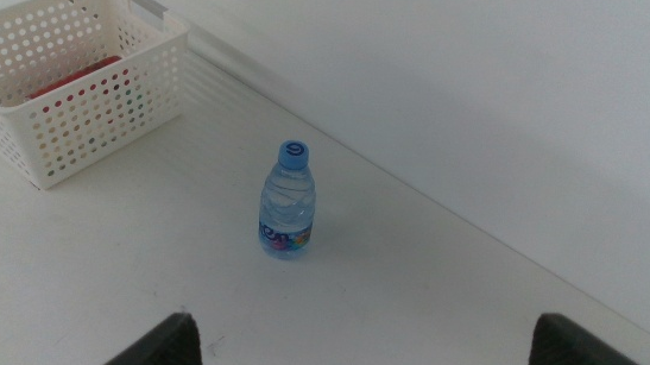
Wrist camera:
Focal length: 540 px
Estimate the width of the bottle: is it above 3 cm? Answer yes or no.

Yes

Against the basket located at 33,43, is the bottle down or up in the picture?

Down

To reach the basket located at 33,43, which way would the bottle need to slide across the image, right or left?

Left

